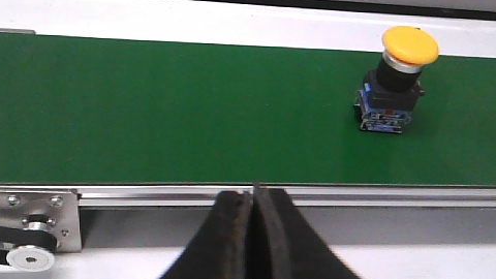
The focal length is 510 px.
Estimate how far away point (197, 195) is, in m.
0.324
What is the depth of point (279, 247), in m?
0.090
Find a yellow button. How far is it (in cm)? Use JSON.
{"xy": [414, 47], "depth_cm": 33.4}
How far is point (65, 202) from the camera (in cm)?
31.3
